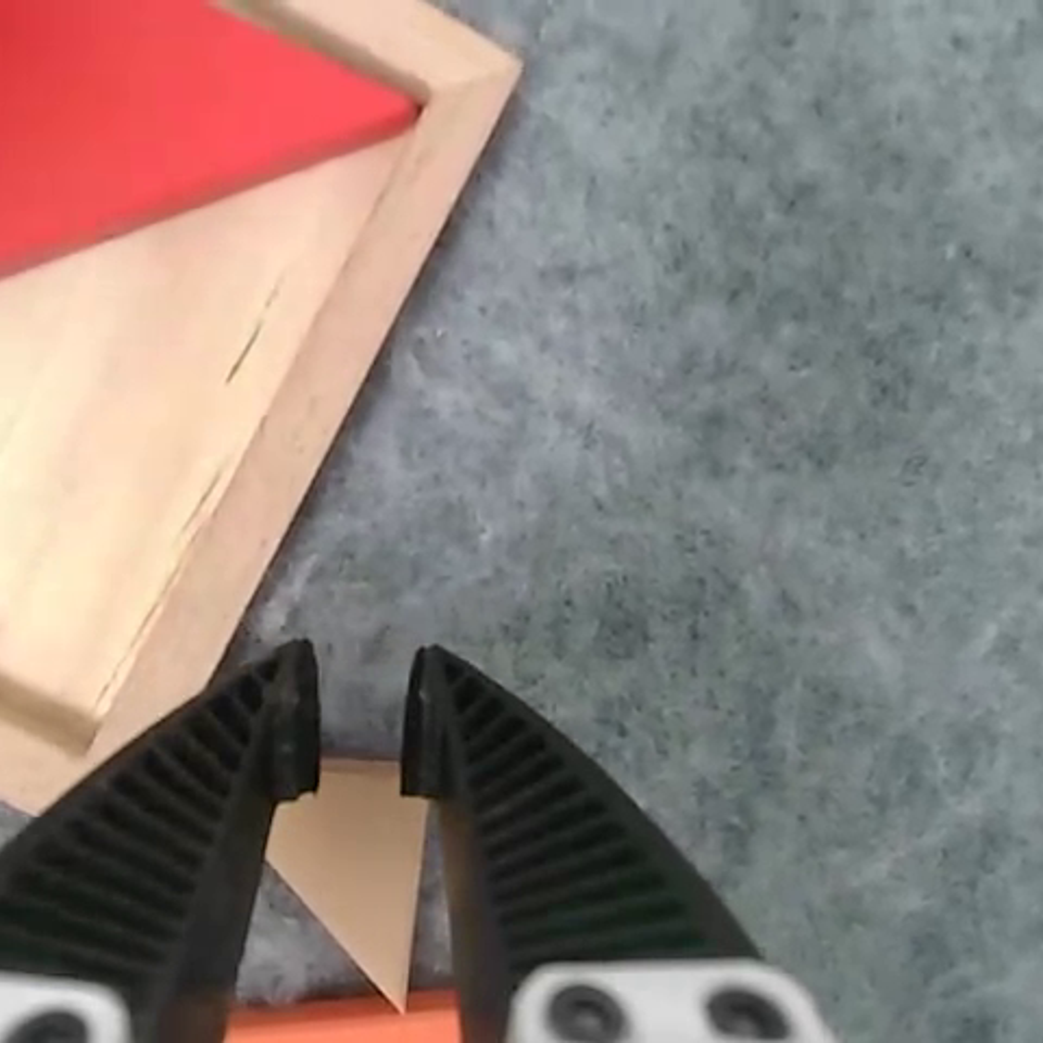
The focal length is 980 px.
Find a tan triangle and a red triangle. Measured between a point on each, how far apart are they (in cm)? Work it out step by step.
Tan triangle: at (346, 846), depth ≈ 14.2 cm
Red triangle: at (38, 129), depth ≈ 13.0 cm
Offset across the image ≈ 10.7 cm
Depth offset = 14.2 - 13.0 = 1.2 cm
Straight-line distance = √(offset across the image² + depth offset²) = √(10.7² + 1.2²) = 10.8 cm
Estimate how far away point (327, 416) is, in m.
0.137
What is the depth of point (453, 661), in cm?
12.5
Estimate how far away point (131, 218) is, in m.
0.135
